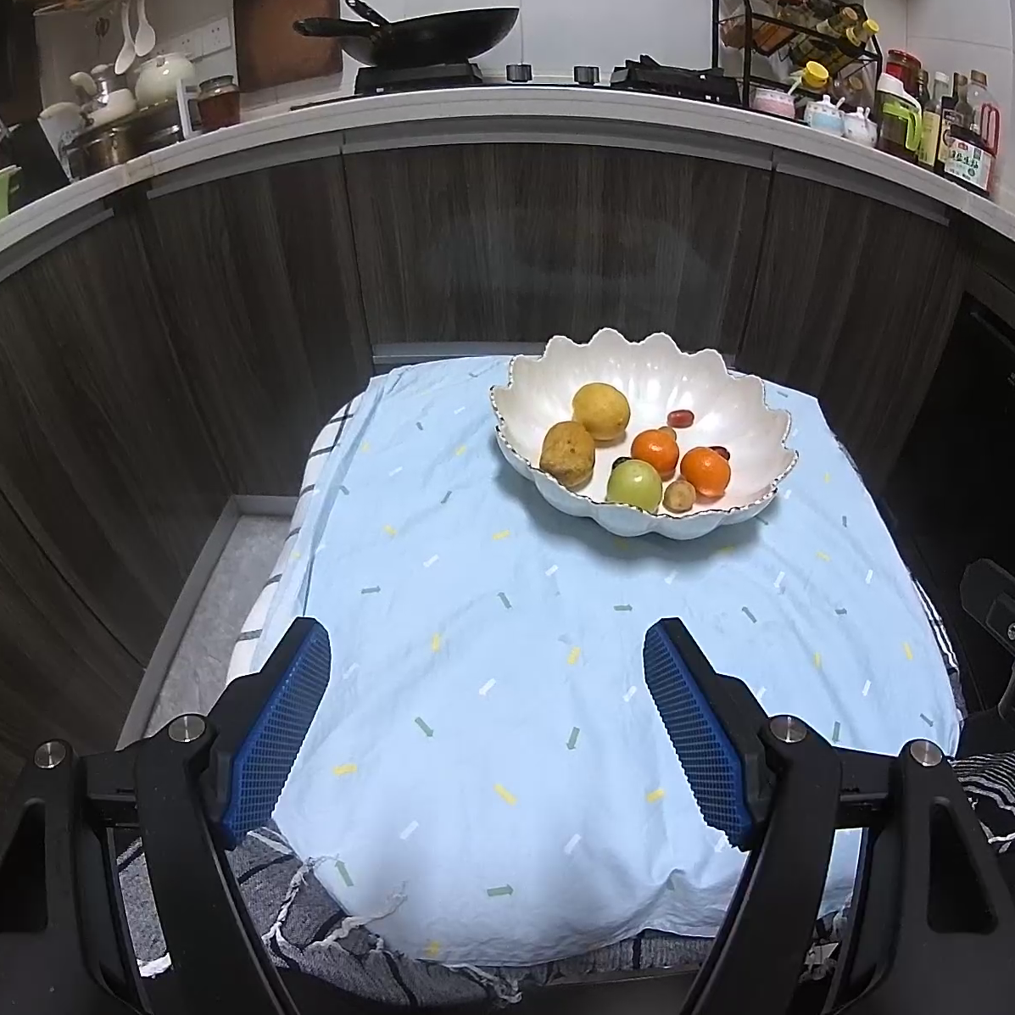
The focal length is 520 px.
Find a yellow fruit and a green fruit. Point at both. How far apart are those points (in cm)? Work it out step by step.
Yellow fruit: at (599, 404), depth ≈ 46.9 cm
Green fruit: at (636, 484), depth ≈ 40.6 cm
Difference across the image ≈ 7.6 cm
Depth difference = 46.9 - 40.6 = 6.3 cm
Distance = √(difference across the image² + depth difference²) = √(7.6² + 6.3²) = 9.9 cm
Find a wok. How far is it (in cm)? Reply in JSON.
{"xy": [387, 48], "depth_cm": 61.1}
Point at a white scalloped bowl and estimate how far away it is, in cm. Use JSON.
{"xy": [660, 377], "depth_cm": 53.5}
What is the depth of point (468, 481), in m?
0.468
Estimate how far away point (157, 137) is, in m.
0.813
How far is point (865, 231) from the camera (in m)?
0.550
